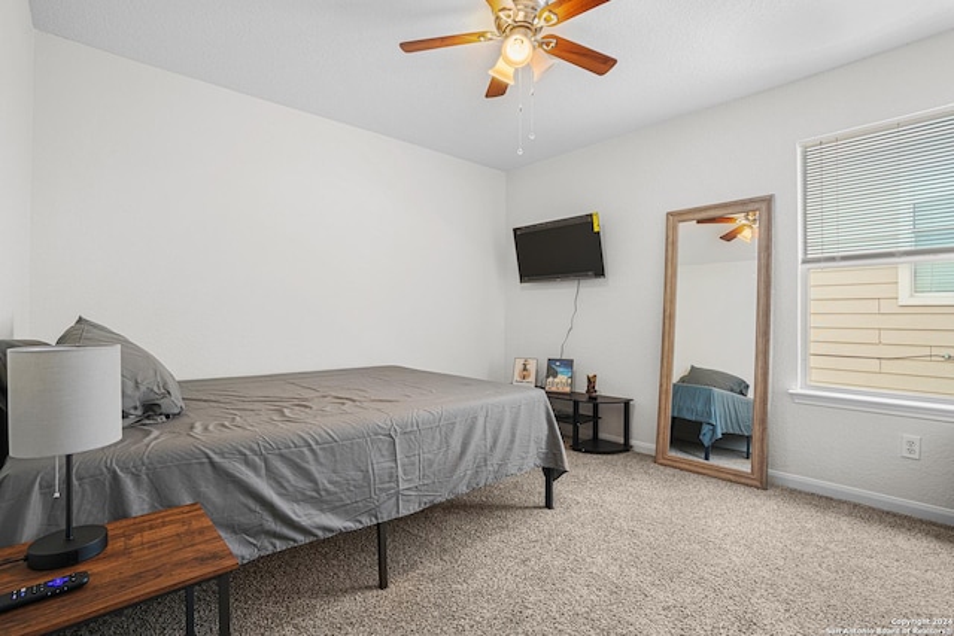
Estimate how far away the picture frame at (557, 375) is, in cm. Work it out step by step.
Opposite edges: (558, 358), (558, 392)
True span ≈ 32.0 cm
Span in pixels = 392 - 358 = 34 px
Focal length ≈ 460 px
Distance = focal length · true span / span in pixels = 460 · 32.0 / 34 = 432.9 cm
